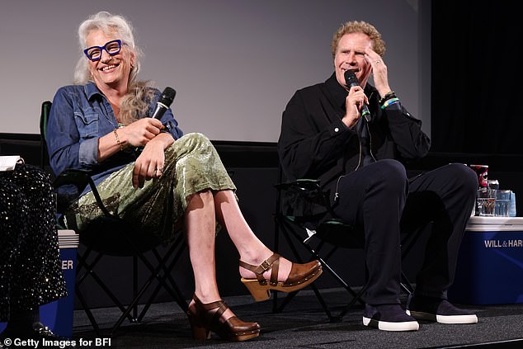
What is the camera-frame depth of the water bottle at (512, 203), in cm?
376.1
